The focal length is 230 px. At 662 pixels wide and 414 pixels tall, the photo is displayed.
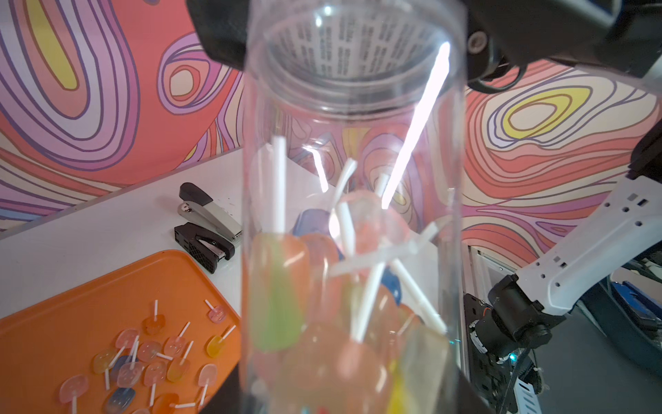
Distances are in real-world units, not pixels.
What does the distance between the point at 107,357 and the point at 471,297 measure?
63.2 centimetres

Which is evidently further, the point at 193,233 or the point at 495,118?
the point at 495,118

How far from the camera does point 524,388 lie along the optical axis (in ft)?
1.305

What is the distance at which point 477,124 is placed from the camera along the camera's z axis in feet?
1.891

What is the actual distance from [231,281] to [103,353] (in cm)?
16.2

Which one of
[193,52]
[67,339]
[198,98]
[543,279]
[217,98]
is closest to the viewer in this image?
[67,339]

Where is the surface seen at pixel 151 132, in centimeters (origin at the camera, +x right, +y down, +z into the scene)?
(-40.4, -14.8, 51.6)

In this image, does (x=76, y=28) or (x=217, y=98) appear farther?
(x=217, y=98)

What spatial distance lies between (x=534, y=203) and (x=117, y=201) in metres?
0.950

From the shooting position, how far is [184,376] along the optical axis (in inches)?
11.10

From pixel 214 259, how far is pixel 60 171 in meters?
0.312

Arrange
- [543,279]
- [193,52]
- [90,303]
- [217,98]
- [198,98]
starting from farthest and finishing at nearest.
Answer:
[217,98] > [198,98] > [193,52] > [543,279] > [90,303]

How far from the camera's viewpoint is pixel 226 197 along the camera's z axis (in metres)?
0.555

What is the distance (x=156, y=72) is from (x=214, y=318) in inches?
18.67

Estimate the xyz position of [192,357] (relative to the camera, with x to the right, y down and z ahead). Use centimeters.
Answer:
(-18.0, 18.6, 29.8)

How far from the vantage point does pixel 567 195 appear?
56.0 centimetres

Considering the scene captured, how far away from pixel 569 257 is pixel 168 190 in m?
0.724

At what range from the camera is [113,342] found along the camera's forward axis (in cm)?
28.7

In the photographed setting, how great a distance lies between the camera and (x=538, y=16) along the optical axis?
2.39 inches

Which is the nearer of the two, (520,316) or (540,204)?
(520,316)

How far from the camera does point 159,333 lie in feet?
1.006

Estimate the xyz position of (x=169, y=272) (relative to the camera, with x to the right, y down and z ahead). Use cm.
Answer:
(-26.4, 10.4, 37.4)

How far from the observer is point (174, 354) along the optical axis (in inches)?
11.61
